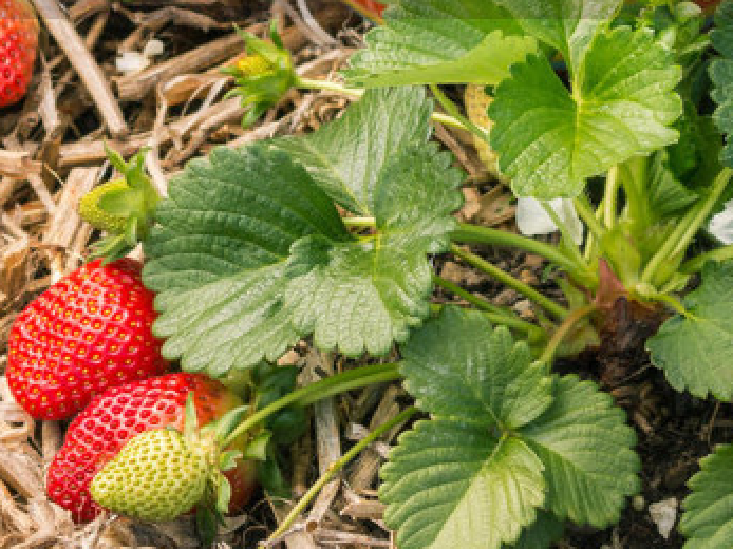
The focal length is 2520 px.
farther one between point (115, 15) and the green unripe strawberry seen at (157, 476): point (115, 15)
viewer distance to the strawberry plant seen at (636, 216): 53.1 cm
range to point (201, 212): 53.4 cm
